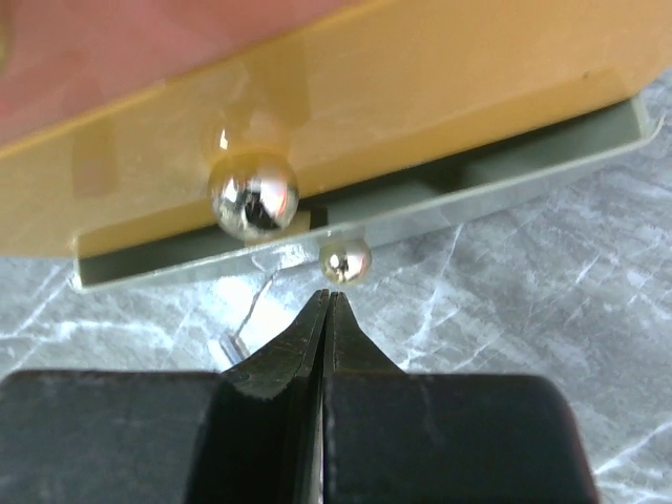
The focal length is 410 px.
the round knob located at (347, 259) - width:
0.022 m.
